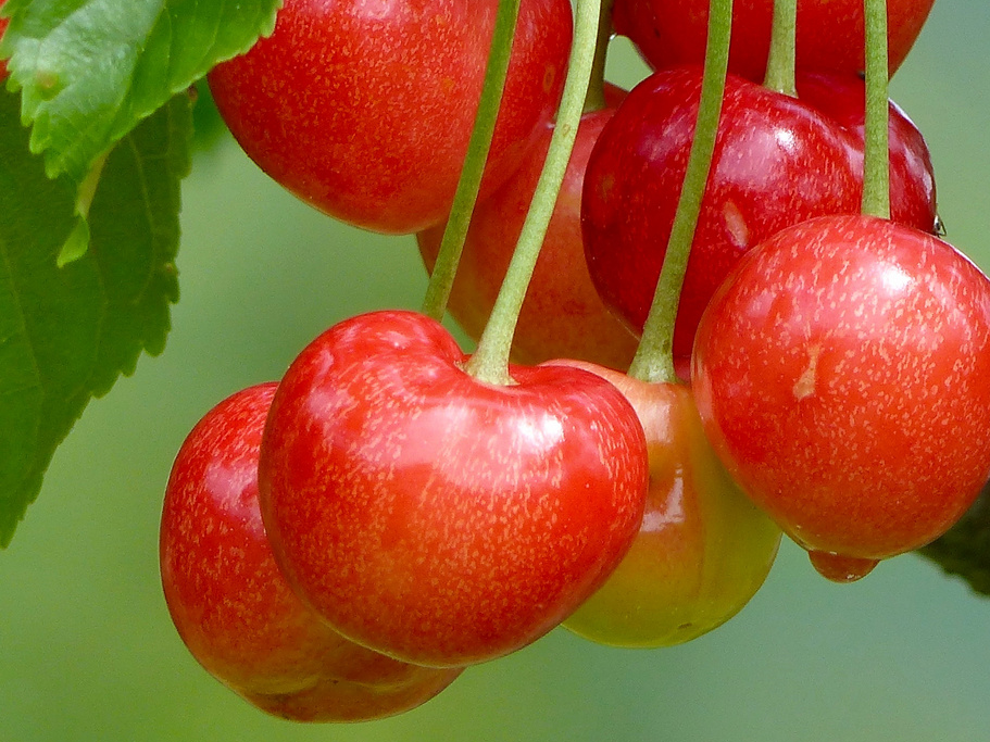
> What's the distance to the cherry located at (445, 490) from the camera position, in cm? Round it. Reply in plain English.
The depth of the cherry located at (445, 490) is 13 cm.
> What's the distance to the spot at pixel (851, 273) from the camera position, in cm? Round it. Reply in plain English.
The depth of the spot at pixel (851, 273) is 14 cm.
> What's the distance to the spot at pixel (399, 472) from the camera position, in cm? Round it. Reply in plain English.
The depth of the spot at pixel (399, 472) is 13 cm.
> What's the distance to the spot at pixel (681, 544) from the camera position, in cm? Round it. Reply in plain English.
The depth of the spot at pixel (681, 544) is 15 cm.
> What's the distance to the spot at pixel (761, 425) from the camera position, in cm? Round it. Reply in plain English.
The depth of the spot at pixel (761, 425) is 14 cm.
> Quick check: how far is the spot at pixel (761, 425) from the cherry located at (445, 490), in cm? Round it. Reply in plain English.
The Euclidean distance from the spot at pixel (761, 425) to the cherry located at (445, 490) measures 2 cm.
